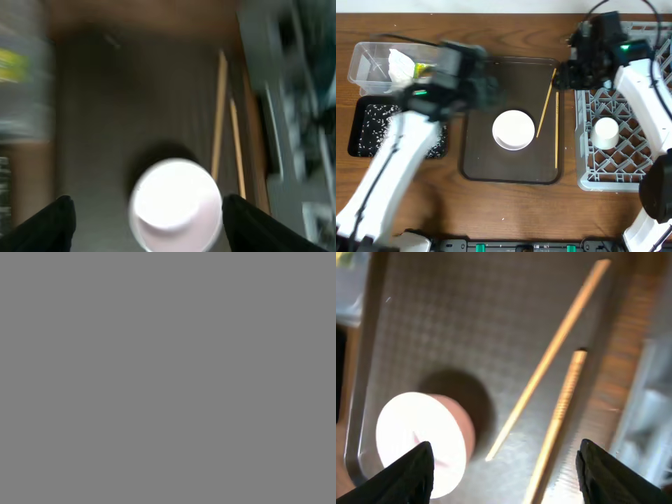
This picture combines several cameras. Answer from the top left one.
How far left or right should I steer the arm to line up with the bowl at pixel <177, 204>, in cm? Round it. 4 cm to the right.
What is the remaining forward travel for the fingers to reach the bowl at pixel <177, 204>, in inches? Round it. 7 in.
